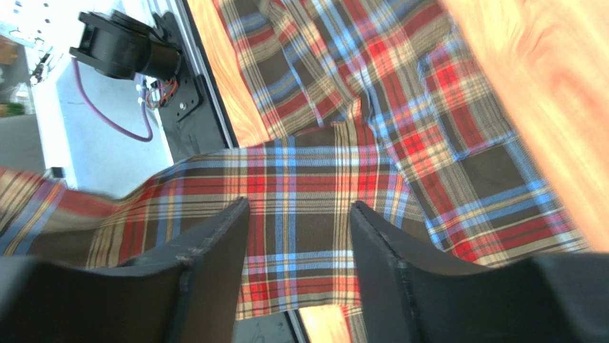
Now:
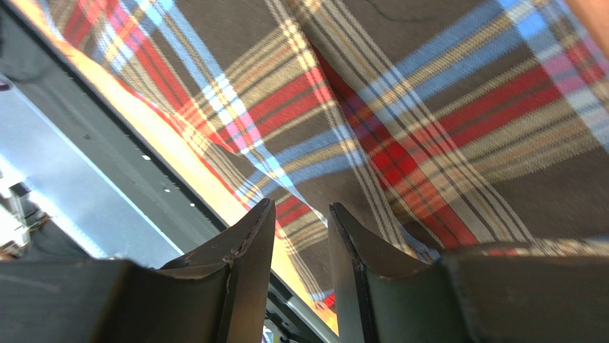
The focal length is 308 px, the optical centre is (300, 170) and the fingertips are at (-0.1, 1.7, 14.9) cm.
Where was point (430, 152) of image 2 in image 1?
[487, 250]
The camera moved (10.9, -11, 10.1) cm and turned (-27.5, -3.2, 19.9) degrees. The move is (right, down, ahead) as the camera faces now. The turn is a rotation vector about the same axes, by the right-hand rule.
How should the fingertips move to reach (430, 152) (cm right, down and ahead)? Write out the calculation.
In image 1: (487, 250)
Lens distortion: small
With the camera's turn undone = (487, 250) rotated by (27.5, 3.2, -19.9) degrees = (511, 24)
Disparity in y = 24 - 152 = -128 px
Pixels from centre = 24 - 170 = -146 px
Depth = (focal length * move down - pixels from centre * move ahead) / disparity = (308 * (-11) - (-146) * 10.1) / (-128) = (-3388 - (-1474.6)) / (-128) = -1913.4 / (-128) = 14.9 cm
Right of the camera = (x - centre x) * depth / focal length = (430 - 300) * 14.9 / 308 = 6.3 cm
Down from the camera = (y - centre y) * depth / focal length = (152 - 170) * 14.9 / 308 = -0.9 cm
Offset = (right, down, depth) - fingertips = (6.3, -0.9, 14.9) - (-0.1, 1.7, 14.9) = (6.4, -2.6, 0.0) cm
Between the fingers? no
